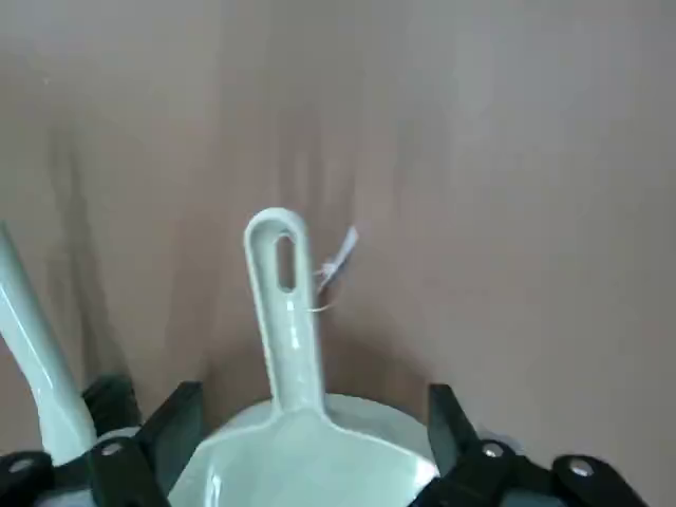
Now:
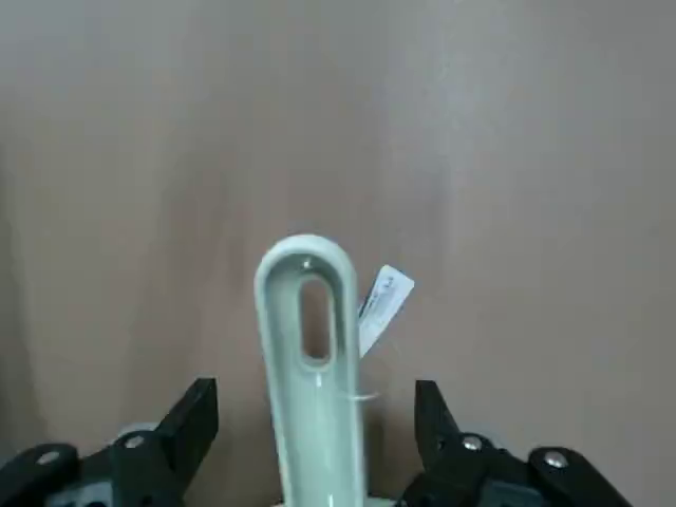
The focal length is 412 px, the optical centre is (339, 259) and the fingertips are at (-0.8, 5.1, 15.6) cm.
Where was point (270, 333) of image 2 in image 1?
[257, 276]
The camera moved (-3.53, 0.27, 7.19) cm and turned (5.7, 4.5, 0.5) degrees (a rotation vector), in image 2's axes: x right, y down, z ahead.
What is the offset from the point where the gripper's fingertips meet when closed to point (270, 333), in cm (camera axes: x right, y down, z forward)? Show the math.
Match in image 1: (257, 276)
Lens distortion: small
Corrected for the turn = (257, 276) rotated by (-5.7, -4.5, -0.5) degrees = (222, 319)
Parallax in x = 222 - 270 = -48 px
Pixels from centre = 222 - 339 = -117 px
Depth = (focal length * move right - pixels from centre * move ahead) / parallax = (412 * (-3.53) - (-117) * 7.19) / (-48) = (-1454.36 - (-841.23)) / (-48) = -613.13 / (-48) = 12.8 cm
Right of the camera = (x - centre x) * depth / focal length = (270 - 339) * 12.8 / 412 = -2.1 cm
Down from the camera = (y - centre y) * depth / focal length = (333 - 259) * 12.8 / 412 = 2.3 cm
From the fingertips = (right, down, depth) - fingertips = (-2.1, 2.3, 12.8) - (-0.8, 5.1, 15.6) = (-1.3, -2.8, -2.8) cm
Between the fingers? no
